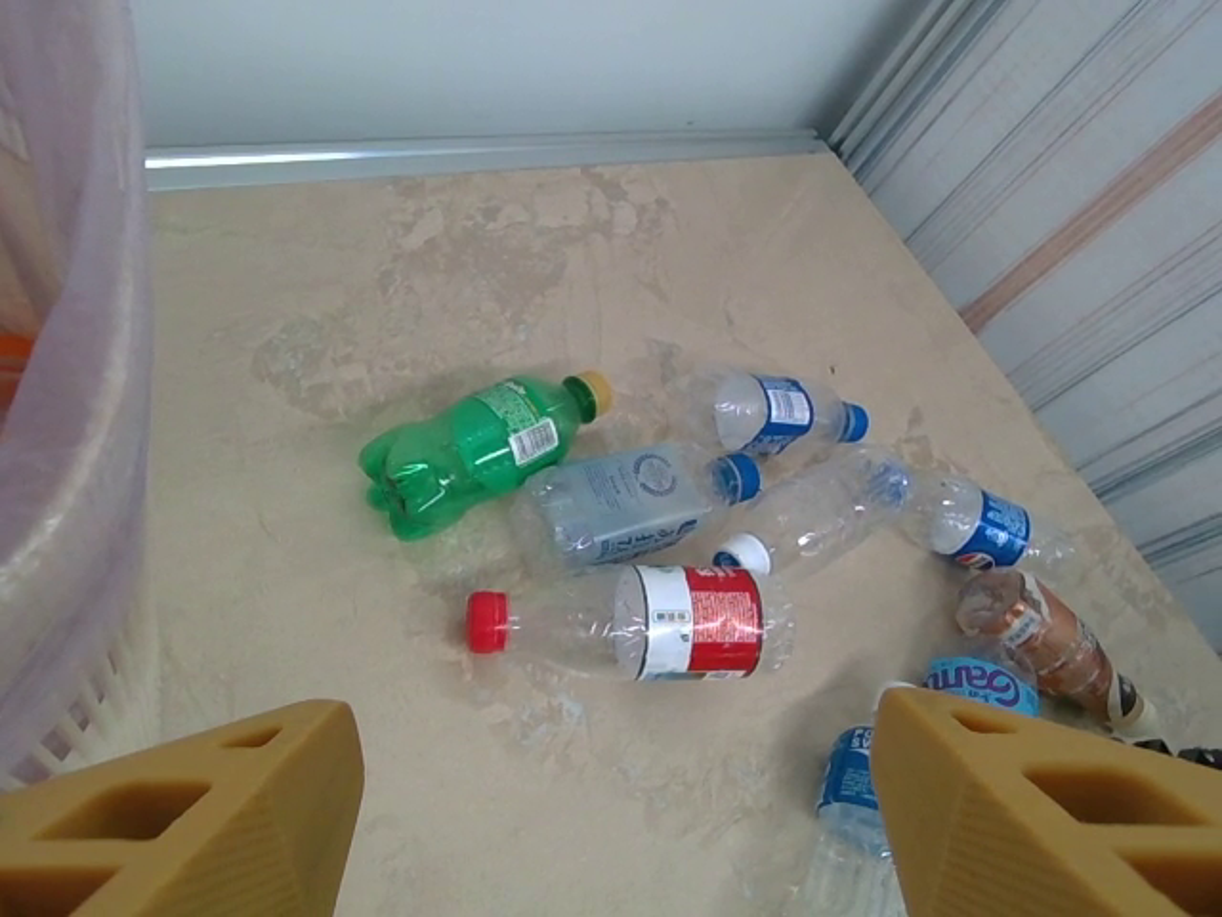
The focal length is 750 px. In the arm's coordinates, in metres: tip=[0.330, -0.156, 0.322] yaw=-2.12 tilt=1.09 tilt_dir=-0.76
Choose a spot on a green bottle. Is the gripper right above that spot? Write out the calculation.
Green bottle: at (440, 467)
Going straight down, the gripper lands at: (349, 885)
Gap right in the picture ≈ 0.004 m
Gap up in the picture ≈ 0.189 m
Picture right, in the arm's axes = (cos(yaw), sin(yaw)) = (cos(-2.12), sin(-2.12)) = (-0.522, -0.853)
Picture up, in the arm's axes = (-sin(yaw), cos(yaw)) = (0.853, -0.522)
Move = gap right * picture right + gap up * picture up = 0.004 * (-0.522, -0.853) + 0.189 * (0.853, -0.522) = (0.159, -0.102) m
New position = tip + move = (0.330, -0.156) + (0.159, -0.102) = (0.489, -0.258) m
Distance to move = sqrt(0.159^2 + (-0.102)^2) = 0.189 m
Lined up (within 0.02 m)? 0.189 >= 0.02, so no
